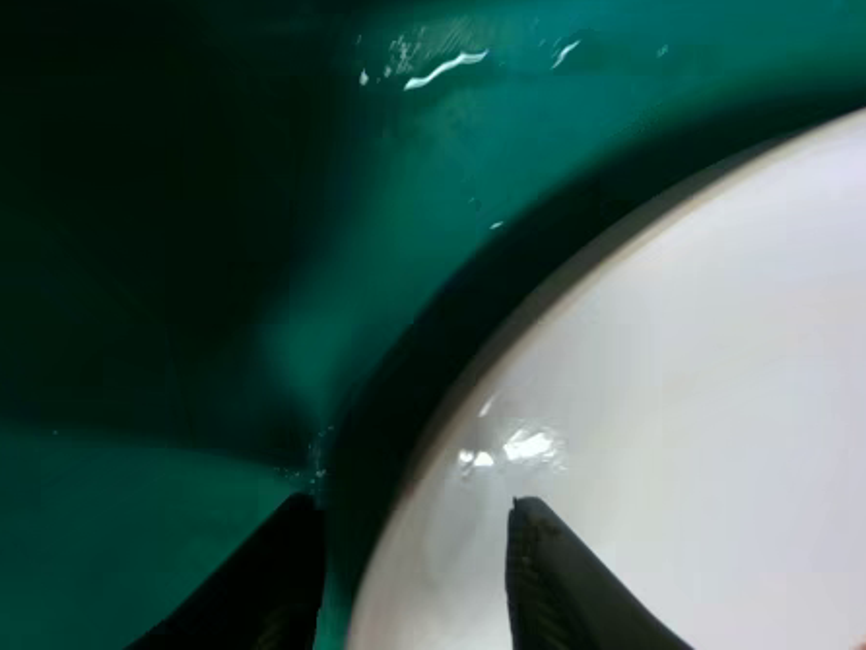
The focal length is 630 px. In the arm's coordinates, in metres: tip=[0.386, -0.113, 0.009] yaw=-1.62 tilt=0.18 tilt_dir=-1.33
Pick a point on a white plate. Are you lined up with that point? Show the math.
White plate: pixel (725, 340)
Where the gripper would land: (404, 496)
Gap right in the picture ≈ 0.054 m
Gap up in the picture ≈ 0.022 m
Picture right, in the arm's axes = (cos(yaw), sin(yaw)) = (cos(-1.62), sin(-1.62)) = (-0.049, -0.999)
Picture up, in the arm's axes = (-sin(yaw), cos(yaw)) = (0.999, -0.049)
Move = gap right × picture right + gap up × picture up = 0.054 × (-0.049, -0.999) + 0.022 × (0.999, -0.049) = (0.019, -0.055) m
Target = tip + move = (0.386, -0.113) + (0.019, -0.055) = (0.405, -0.168) m
Distance to move = √(0.019² + (-0.055)²) = 0.058 m
Lined up (within 0.02 m)? 0.058 ≥ 0.02, so no
